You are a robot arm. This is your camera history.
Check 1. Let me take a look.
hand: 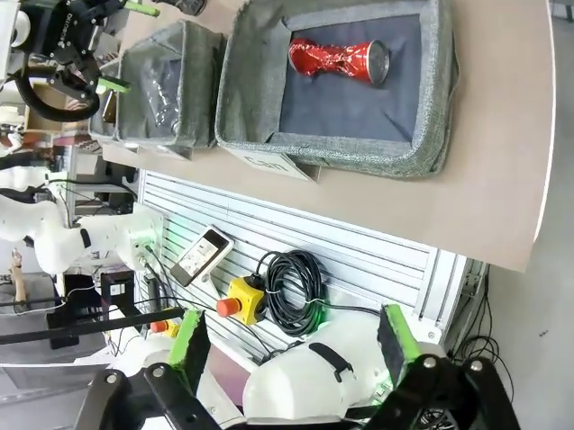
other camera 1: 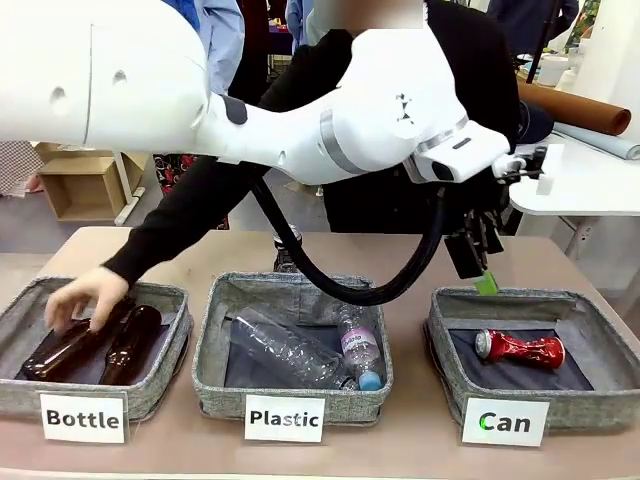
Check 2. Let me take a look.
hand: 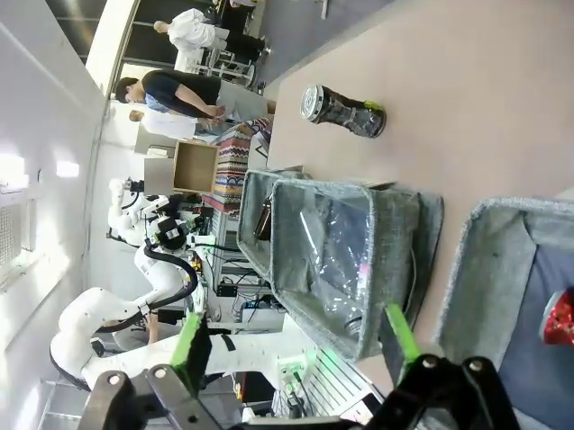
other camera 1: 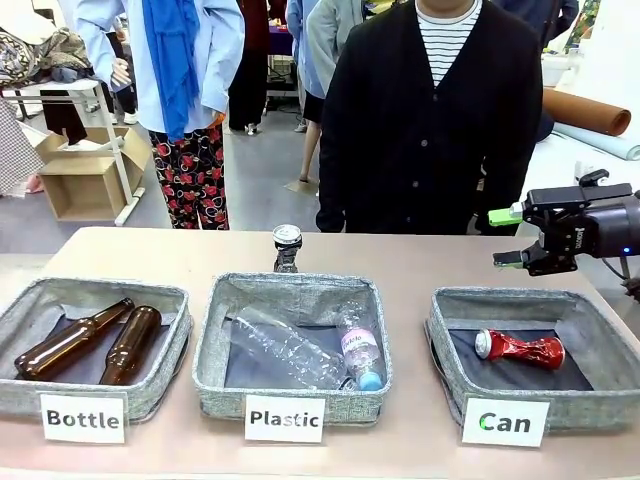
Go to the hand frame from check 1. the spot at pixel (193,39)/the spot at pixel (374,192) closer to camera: spot at pixel (374,192)
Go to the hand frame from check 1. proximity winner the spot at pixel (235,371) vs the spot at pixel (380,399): spot at pixel (380,399)
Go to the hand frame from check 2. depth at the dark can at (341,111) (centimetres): 46.3
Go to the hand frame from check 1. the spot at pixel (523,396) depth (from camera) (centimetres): 84.1
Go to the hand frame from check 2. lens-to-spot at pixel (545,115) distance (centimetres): 23.9
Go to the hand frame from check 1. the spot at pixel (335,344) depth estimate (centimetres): 41.5
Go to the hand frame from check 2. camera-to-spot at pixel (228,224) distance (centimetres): 221.3
